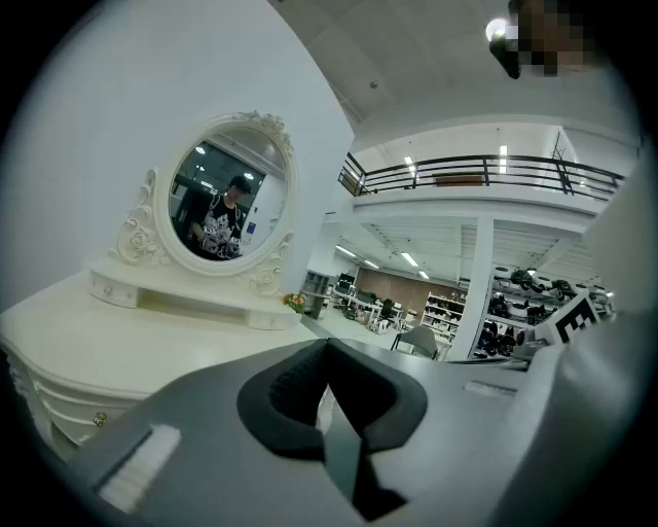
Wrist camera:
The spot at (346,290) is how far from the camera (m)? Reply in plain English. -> 5.33 m or so.
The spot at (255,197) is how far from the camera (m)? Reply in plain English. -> 0.58 m or so.
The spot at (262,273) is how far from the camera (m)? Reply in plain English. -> 0.62 m or so.
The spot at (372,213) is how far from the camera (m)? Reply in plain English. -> 2.87 m or so.
